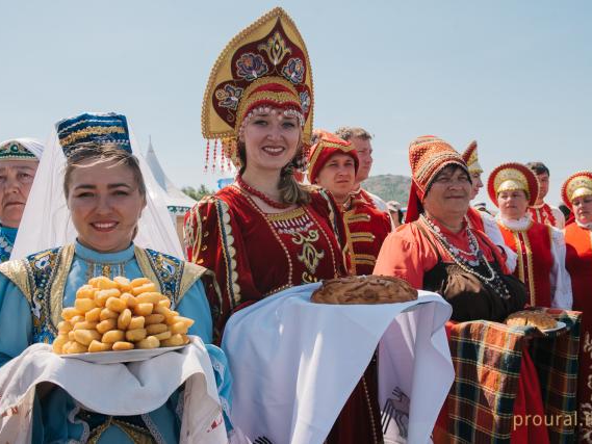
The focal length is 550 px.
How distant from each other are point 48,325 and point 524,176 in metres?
4.69

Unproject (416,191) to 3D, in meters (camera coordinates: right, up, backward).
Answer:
(0.77, 0.19, -3.52)

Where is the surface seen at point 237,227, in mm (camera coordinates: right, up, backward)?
(-280, -25, -2665)

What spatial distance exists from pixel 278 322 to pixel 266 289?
14.6 inches

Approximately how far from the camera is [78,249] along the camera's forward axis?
6.90 feet

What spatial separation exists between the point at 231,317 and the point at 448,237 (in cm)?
151

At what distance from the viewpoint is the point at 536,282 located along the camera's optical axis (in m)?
4.94

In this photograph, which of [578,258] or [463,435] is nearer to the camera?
[463,435]

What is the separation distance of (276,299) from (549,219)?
5.97 m

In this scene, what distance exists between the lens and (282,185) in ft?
9.77

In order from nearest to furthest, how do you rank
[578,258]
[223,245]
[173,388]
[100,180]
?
[173,388] → [100,180] → [223,245] → [578,258]

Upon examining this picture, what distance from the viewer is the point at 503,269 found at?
3324mm

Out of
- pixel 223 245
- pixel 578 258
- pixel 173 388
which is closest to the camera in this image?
pixel 173 388

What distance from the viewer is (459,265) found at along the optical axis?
311 centimetres

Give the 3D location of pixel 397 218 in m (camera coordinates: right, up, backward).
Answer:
(1.47, 0.05, -7.97)

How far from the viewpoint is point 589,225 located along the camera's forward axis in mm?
5145

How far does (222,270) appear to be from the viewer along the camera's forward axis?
254 centimetres

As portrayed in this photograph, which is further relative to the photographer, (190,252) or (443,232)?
(443,232)

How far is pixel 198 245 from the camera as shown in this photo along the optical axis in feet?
8.56

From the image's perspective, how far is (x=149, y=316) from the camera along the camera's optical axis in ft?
5.62

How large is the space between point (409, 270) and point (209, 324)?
1.27 meters

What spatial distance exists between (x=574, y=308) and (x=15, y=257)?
14.8 feet

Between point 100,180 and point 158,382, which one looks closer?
point 158,382
